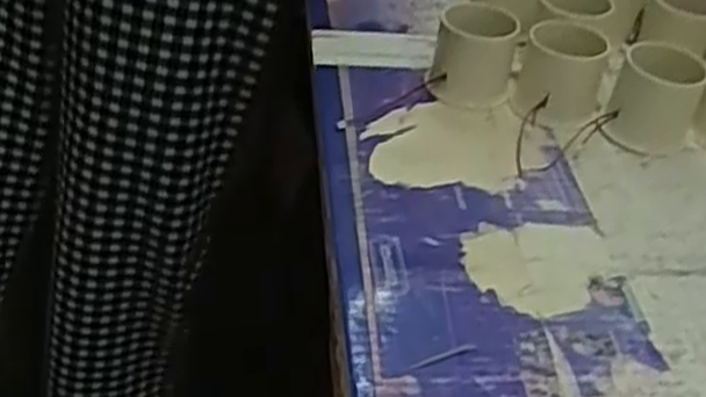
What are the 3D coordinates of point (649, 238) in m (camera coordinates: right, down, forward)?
(0.160, 0.022, 0.503)

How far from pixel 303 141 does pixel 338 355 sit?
54.6 centimetres

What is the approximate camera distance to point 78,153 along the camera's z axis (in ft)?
2.901

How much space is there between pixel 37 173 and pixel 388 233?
0.590 m

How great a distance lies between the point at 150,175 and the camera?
0.876 meters

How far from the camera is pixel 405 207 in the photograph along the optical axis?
51.1 centimetres

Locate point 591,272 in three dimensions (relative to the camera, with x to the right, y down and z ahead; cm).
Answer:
(12.2, 3.8, 47.6)

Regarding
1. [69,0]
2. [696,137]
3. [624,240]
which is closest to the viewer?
[624,240]

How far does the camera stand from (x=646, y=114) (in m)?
0.576

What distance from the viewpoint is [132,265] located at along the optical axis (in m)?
0.945

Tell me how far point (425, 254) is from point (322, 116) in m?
0.145

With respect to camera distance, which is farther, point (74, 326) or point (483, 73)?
point (74, 326)

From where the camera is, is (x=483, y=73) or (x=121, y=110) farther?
(x=121, y=110)

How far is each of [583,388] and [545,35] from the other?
260mm

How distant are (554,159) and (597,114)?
0.052m

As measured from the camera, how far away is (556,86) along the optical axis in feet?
1.917

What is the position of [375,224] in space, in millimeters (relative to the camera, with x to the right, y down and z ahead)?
(12, 14, 496)

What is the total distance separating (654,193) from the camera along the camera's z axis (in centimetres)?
54.5

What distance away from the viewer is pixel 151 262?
0.936 meters

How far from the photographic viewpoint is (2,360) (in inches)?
43.14

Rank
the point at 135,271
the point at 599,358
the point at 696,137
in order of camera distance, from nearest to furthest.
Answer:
the point at 599,358 → the point at 696,137 → the point at 135,271

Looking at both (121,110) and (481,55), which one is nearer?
(481,55)
